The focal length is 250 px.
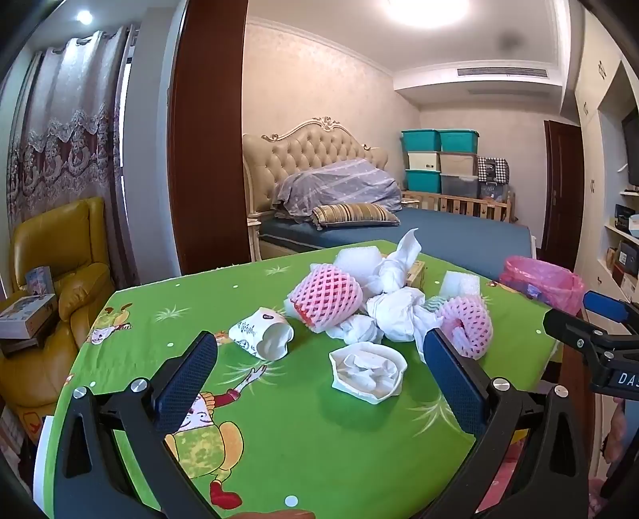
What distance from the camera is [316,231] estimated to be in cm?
157.4

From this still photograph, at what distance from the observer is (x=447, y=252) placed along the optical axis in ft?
3.36

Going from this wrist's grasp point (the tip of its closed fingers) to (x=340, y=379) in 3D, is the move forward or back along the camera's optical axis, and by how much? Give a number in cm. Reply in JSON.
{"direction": "forward", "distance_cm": 8.5}

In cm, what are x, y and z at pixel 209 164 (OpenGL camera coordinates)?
(-37.9, 33.7, -71.9)

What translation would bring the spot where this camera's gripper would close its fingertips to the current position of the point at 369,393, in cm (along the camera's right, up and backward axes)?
(4.4, -8.5, -7.4)

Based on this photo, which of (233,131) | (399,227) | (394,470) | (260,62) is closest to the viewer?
(394,470)

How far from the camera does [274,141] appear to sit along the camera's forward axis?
2006mm

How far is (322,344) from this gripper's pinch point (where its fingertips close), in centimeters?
18.4

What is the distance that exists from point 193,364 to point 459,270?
561 mm

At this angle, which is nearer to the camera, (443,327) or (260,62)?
(443,327)

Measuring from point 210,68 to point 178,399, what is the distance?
978mm

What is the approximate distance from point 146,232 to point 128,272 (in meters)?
0.39

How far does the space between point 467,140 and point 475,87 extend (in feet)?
3.24

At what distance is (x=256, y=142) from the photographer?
1868 mm

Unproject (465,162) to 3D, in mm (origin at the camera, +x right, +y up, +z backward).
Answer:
(1956, 1387, -2723)

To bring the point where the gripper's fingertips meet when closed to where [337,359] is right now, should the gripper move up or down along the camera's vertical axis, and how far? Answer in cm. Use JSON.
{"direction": "down", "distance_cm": 6.4}

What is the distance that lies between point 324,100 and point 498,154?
2896 millimetres

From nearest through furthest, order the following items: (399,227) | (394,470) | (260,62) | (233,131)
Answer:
(394,470) → (233,131) → (399,227) → (260,62)

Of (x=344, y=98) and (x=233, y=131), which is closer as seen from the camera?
(x=233, y=131)

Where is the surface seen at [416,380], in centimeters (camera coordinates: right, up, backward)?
(10.2, -12.5, -23.1)

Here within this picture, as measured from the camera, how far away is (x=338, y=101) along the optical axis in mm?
2470

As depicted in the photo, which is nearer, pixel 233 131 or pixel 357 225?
pixel 233 131

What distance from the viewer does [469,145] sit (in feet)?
8.52

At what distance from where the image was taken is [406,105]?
340.8 cm

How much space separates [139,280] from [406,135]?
3789 millimetres

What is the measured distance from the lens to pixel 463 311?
0.794 ft

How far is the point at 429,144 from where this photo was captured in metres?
3.03
